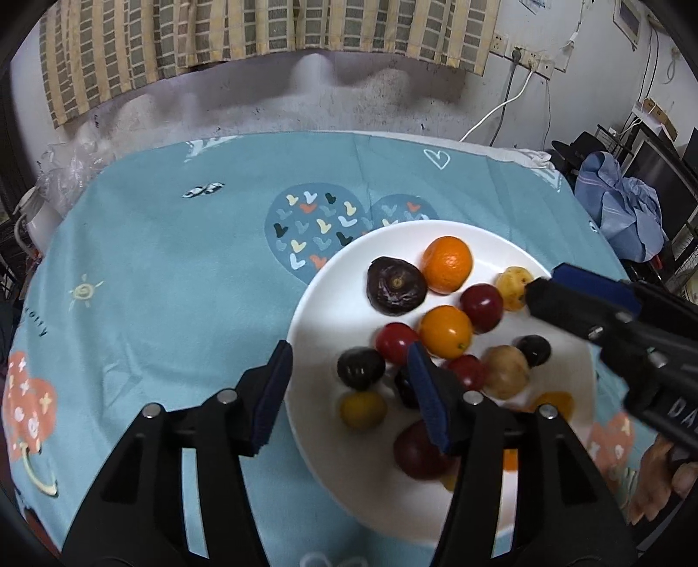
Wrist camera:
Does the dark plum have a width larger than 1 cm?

yes

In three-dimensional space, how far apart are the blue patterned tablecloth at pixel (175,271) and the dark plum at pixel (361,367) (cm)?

approx. 18.4 cm

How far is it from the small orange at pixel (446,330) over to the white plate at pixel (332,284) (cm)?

approx. 8.4 cm

